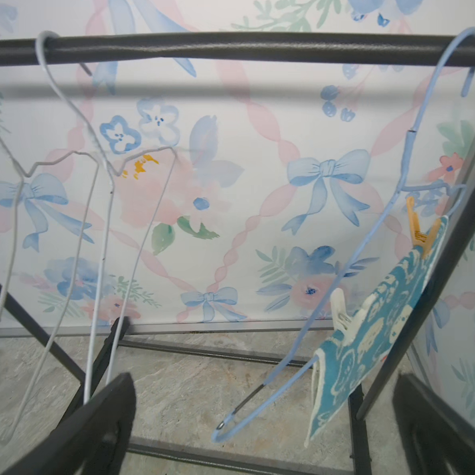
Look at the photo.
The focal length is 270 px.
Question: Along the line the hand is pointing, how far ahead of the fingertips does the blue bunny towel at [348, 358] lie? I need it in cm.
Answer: 13.6 centimetres

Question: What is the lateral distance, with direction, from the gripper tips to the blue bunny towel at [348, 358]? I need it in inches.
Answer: 3.1 inches right

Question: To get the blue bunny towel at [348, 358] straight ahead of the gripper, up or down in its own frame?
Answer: down

